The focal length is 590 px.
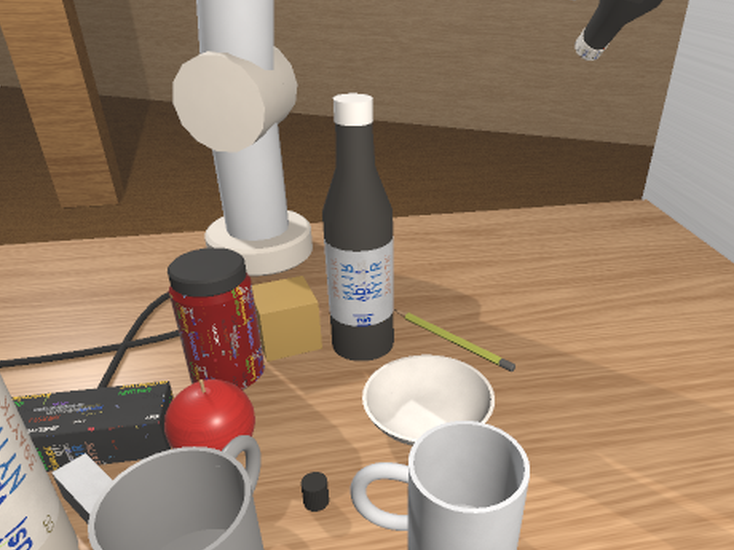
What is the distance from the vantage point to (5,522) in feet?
1.068

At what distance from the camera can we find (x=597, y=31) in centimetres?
58.5

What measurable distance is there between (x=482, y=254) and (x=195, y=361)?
1.254ft

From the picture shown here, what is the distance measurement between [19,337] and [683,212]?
2.650 feet

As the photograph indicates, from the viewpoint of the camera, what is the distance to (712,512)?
1.272 ft

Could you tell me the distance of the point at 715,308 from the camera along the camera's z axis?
612 mm

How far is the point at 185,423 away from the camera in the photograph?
42.0 cm

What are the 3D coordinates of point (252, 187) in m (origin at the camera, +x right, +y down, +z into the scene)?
(-0.123, -0.095, 0.673)

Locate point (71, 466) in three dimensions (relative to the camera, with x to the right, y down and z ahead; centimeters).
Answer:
(-20.4, 13.3, 42.3)

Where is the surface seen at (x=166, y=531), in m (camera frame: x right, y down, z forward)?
(-0.127, 0.165, 0.383)

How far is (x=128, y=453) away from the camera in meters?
0.453

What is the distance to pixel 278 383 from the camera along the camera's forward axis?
1.742 ft

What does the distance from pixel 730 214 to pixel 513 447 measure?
53.4 cm

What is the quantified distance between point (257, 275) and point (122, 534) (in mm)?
378

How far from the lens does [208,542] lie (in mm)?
386

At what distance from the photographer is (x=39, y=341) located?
0.600m
